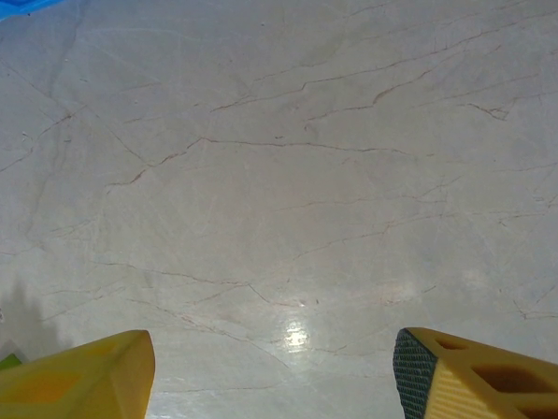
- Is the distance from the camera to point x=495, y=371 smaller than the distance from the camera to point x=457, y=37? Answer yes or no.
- Yes
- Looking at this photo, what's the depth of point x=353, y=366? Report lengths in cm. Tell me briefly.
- The distance from the camera to point x=353, y=366 is 21.1 cm.
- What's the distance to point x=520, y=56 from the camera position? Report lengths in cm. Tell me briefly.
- Point x=520, y=56 sits 16.1 cm from the camera.
